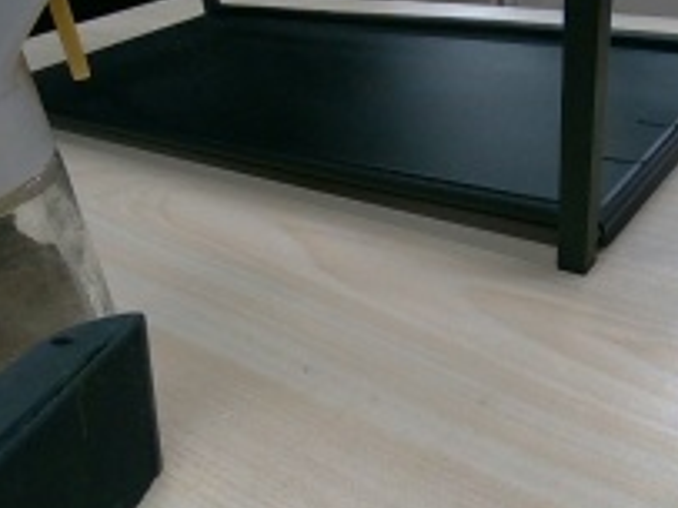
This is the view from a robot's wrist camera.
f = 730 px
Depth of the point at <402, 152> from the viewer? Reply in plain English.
376 millimetres, roughly.
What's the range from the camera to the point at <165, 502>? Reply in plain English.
About 213 millimetres from the camera.
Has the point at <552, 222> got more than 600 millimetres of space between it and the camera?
no
